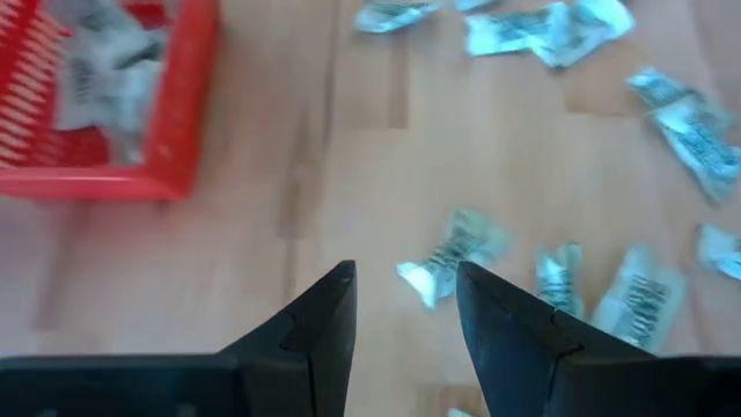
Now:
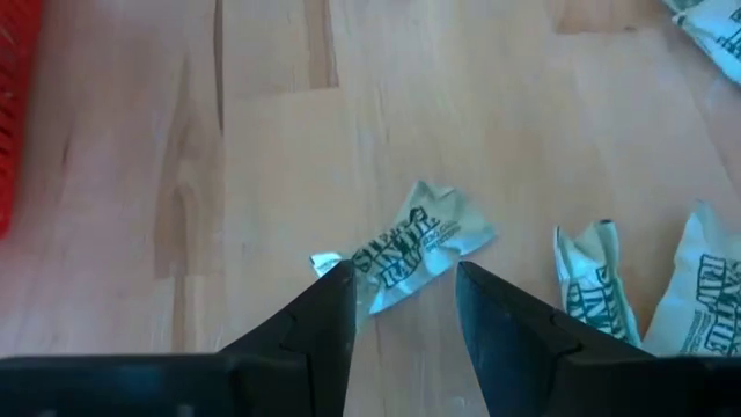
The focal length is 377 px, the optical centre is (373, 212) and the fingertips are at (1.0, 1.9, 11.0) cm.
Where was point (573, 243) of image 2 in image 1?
[549, 255]
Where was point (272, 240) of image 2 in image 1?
[356, 231]
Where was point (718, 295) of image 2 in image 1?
[640, 302]
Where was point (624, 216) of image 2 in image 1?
[589, 242]
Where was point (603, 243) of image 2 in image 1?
[569, 257]
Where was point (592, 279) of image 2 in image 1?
[557, 278]
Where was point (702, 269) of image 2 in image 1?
[632, 283]
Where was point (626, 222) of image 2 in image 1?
[590, 247]
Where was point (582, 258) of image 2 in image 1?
[554, 264]
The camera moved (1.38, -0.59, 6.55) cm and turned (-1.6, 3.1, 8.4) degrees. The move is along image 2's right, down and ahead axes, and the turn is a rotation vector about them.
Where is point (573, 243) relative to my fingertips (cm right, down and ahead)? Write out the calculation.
Same point in image 1: (549, 255)
Lens distortion: small
Without the rotation = (549, 255) rotated by (1.6, -3.1, -8.4) degrees = (528, 220)
Disparity in x = 528 - 573 = -45 px
Pixels from centre = 528 - 373 = 155 px
Depth = (focal length * move right - pixels from centre * move ahead) / disparity = (377 * 1.38 - 155 * 6.55) / (-45) = (520.26 - 1015.25) / (-45) = -494.99 / (-45) = 11.0 cm
Right of the camera = (x - centre x) * depth / focal length = (573 - 373) * 11.0 / 377 = 5.8 cm
Down from the camera = (y - centre y) * depth / focal length = (243 - 212) * 11.0 / 377 = 0.9 cm
From the fingertips = (right, down, depth) - fingertips = (5.8, 0.9, 11.0) - (1.0, 1.9, 11.0) = (4.8, -1.0, 0.0) cm
Is that point where the fingertips would close? maybe
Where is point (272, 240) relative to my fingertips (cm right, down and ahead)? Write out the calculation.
Same point in image 1: (356, 231)
Lens distortion: small
Without the rotation = (356, 231) rotated by (1.6, -3.1, -8.4) degrees = (338, 224)
Disparity in x = 338 - 272 = 66 px
Pixels from centre = 338 - 373 = -35 px
Depth = (focal length * move right - pixels from centre * move ahead) / disparity = (377 * 1.38 - (-35) * 6.55) / 66 = (520.26 - (-229.25)) / 66 = 749.51 / 66 = 11.4 cm
Right of the camera = (x - centre x) * depth / focal length = (272 - 373) * 11.4 / 377 = -3.1 cm
Down from the camera = (y - centre y) * depth / focal length = (240 - 212) * 11.4 / 377 = 0.8 cm
From the fingertips = (right, down, depth) - fingertips = (-3.1, 0.8, 11.4) - (1.0, 1.9, 11.0) = (-4.1, -1.1, 0.4) cm
Is that point where the fingertips would close? maybe
